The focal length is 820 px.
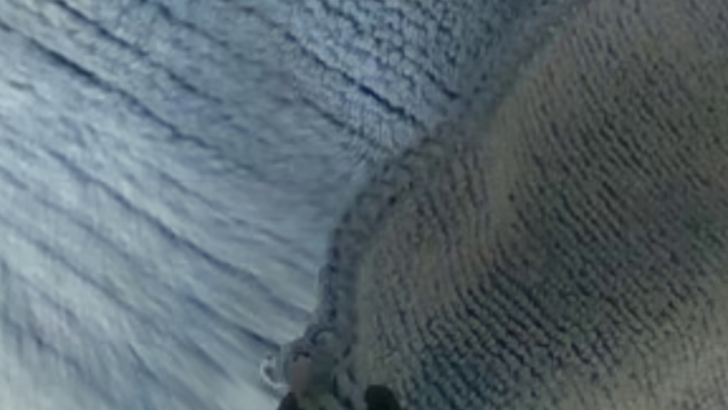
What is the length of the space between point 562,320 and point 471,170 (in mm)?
33

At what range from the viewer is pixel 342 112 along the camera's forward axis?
14.9 centimetres

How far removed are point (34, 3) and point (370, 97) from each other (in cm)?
6.2

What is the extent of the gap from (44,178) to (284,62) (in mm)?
49

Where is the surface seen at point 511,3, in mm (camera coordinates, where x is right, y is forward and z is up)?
(26, 145, 36)

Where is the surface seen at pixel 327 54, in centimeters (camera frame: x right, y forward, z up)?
(-0.7, 14.6, 2.7)

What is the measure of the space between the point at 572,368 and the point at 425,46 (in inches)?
2.58

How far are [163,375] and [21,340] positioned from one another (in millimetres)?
28

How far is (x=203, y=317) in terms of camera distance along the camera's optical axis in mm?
159

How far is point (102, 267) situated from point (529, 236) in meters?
0.080

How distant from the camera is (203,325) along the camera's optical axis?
0.159 metres

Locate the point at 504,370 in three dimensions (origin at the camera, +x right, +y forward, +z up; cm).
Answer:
(2.6, 15.5, -3.0)

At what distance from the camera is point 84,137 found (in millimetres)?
147

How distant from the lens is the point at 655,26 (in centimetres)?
14.5

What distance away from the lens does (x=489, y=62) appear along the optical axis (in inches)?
5.80

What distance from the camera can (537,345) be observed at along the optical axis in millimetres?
155

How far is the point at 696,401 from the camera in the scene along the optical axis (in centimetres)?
16.3

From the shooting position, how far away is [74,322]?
0.517 feet
